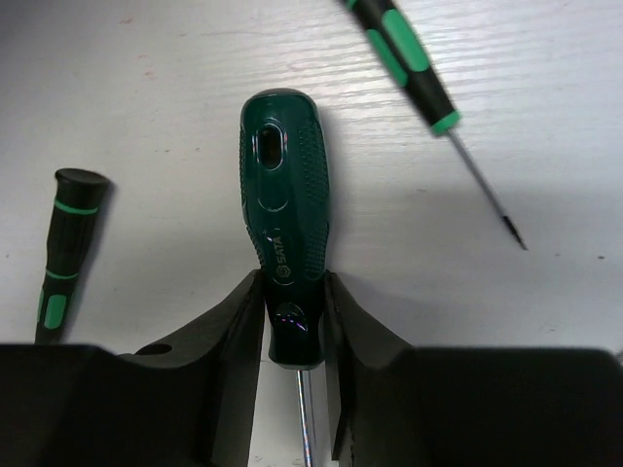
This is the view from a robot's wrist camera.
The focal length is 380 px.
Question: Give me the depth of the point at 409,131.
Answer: About 13.2 centimeters.

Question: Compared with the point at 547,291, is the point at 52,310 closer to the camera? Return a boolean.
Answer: False

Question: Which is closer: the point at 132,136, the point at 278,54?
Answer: The point at 278,54.

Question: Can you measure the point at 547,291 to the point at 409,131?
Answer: About 7.3 centimeters.

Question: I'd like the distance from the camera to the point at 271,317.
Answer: About 13.6 centimeters.

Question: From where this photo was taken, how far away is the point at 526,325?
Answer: About 13.5 centimeters.

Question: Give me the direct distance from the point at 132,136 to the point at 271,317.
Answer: About 9.6 centimeters.

